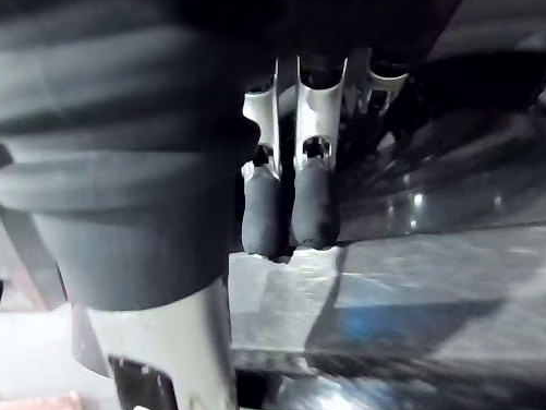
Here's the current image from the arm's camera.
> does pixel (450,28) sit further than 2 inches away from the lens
Yes
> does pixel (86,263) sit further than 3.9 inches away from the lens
No
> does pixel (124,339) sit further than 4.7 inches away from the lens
No
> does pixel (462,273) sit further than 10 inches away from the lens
No
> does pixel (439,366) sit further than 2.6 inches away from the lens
Yes
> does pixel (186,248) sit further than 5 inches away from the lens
No
